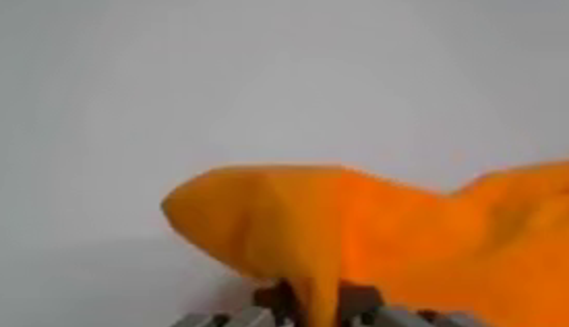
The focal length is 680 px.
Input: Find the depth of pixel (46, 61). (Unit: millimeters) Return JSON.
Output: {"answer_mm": 443}
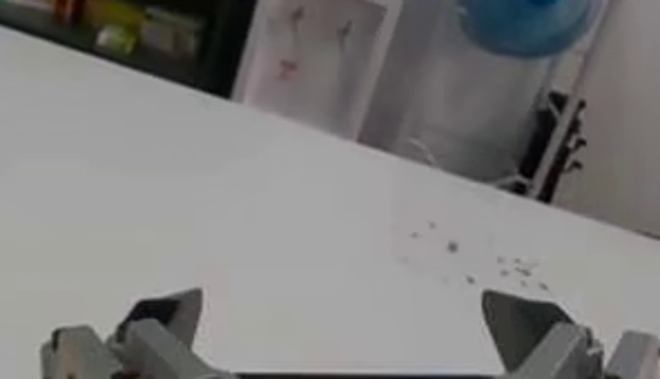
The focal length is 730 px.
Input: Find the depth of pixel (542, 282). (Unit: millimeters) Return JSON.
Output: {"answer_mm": 541}
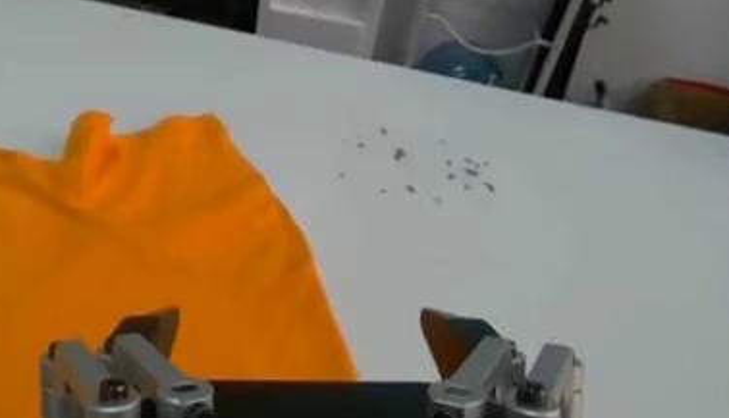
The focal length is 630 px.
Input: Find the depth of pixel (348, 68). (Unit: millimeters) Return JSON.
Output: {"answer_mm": 583}
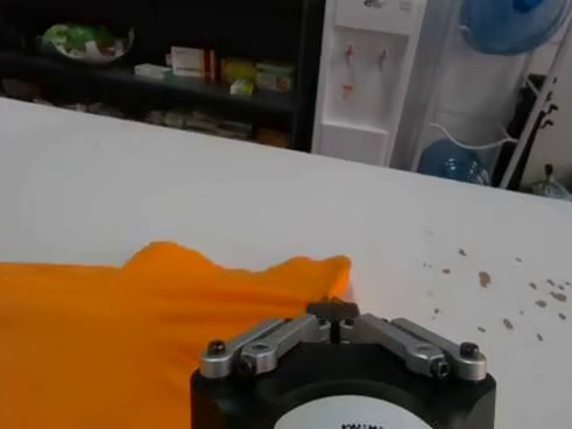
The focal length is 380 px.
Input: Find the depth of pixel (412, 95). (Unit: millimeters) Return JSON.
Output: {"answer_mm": 1549}
